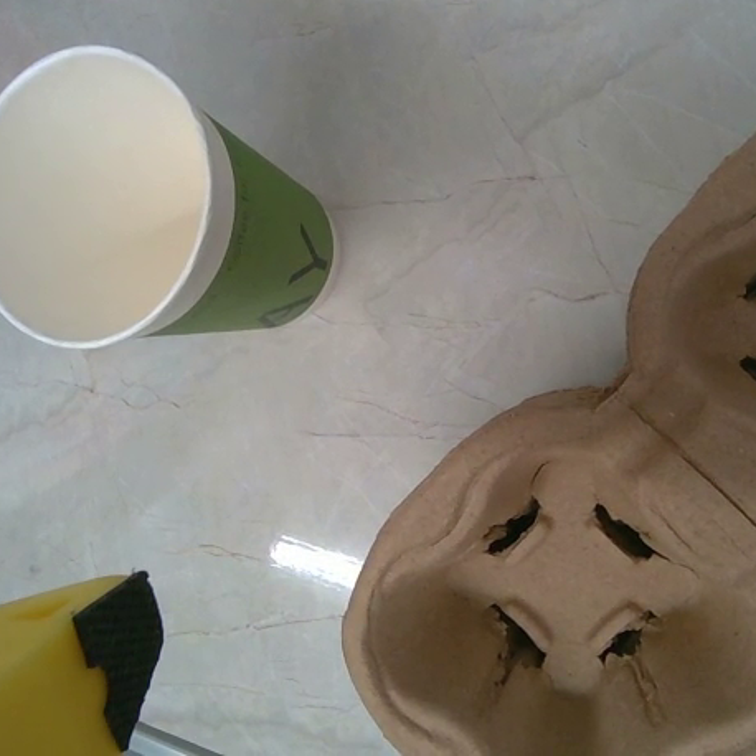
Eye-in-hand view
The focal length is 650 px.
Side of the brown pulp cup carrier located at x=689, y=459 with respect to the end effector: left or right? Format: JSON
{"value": "right"}
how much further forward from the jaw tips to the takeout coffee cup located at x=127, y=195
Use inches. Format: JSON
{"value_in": 6.5}
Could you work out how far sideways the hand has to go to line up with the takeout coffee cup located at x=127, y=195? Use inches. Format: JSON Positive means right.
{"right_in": -4.8}
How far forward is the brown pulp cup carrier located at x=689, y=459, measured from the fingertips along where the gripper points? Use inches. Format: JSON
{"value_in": 2.2}
